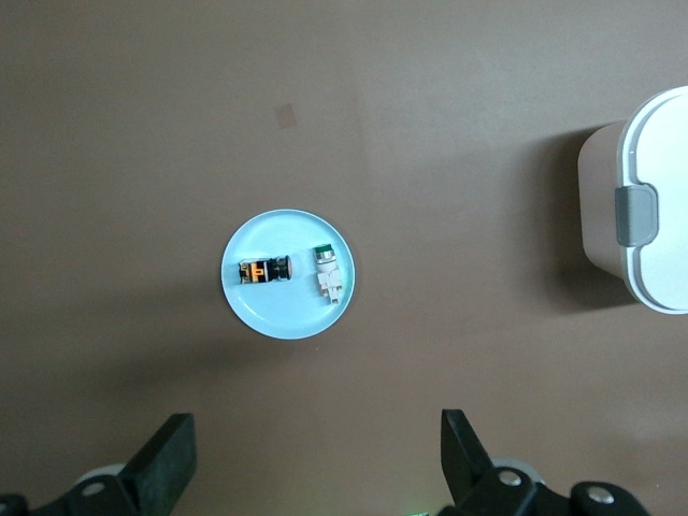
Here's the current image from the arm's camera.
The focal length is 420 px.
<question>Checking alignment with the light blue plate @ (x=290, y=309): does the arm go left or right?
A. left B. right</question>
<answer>A. left</answer>
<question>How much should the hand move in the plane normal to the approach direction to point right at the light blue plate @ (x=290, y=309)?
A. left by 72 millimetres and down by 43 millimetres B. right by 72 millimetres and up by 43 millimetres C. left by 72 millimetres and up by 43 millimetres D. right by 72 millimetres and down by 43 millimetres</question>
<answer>A. left by 72 millimetres and down by 43 millimetres</answer>
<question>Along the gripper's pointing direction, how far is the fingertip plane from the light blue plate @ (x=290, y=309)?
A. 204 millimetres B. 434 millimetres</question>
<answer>B. 434 millimetres</answer>
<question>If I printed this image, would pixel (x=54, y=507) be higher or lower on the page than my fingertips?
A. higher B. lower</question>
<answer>B. lower</answer>
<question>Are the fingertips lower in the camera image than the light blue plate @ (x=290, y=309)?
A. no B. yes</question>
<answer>B. yes</answer>
